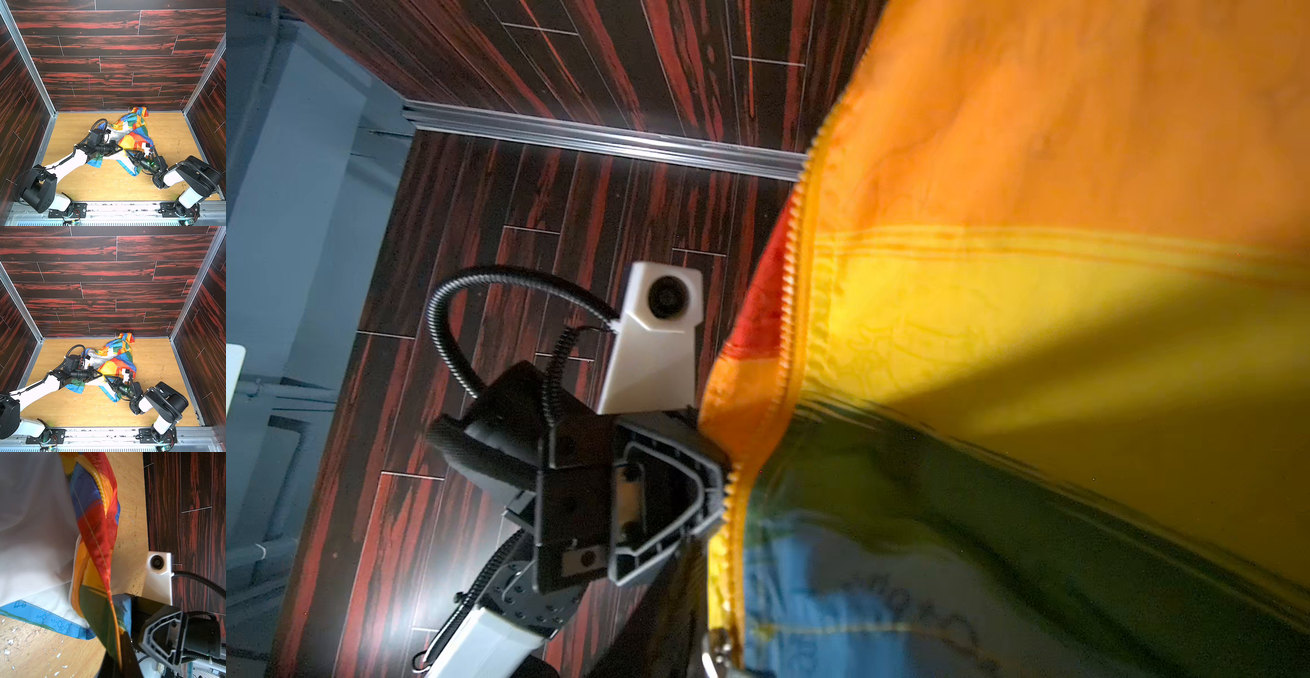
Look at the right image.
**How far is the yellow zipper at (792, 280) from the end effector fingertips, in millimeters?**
72

